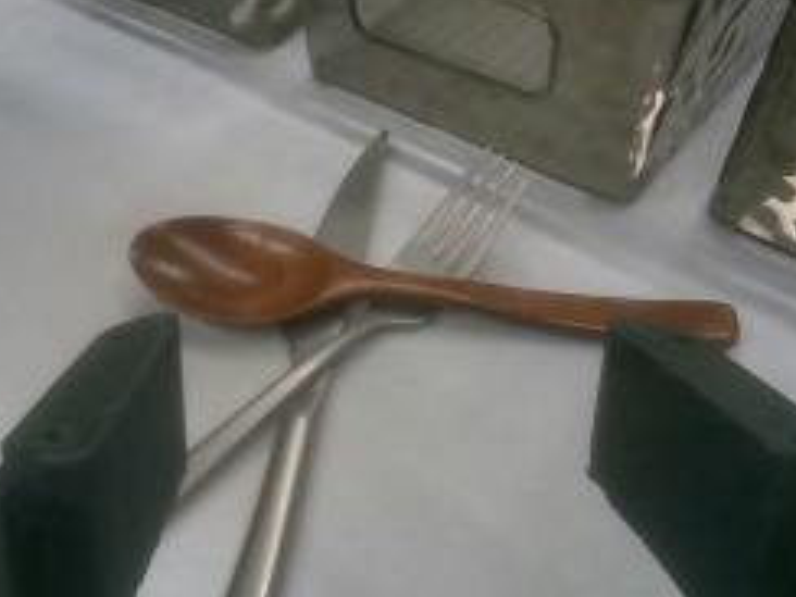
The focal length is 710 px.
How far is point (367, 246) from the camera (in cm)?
24.5
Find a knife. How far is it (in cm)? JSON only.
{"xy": [347, 210], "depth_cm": 25.5}
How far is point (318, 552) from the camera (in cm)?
18.1
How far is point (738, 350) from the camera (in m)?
0.20
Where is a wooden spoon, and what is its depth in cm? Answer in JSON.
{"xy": [236, 272], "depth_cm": 22.0}
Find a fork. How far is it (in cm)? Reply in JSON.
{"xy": [448, 246], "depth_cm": 24.0}
